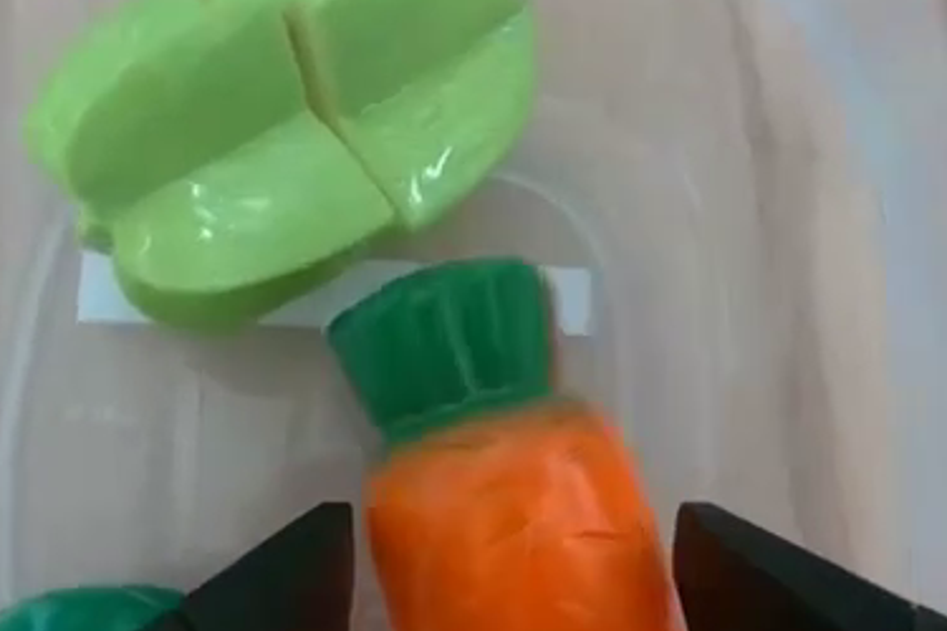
**Would a gripper entering from the left border of the photo reach the light yellow-green leafy toy sooner than one entering from the right border?**
yes

**Would someone who claims the light yellow-green leafy toy lies right of the image centre be mistaken?**
yes

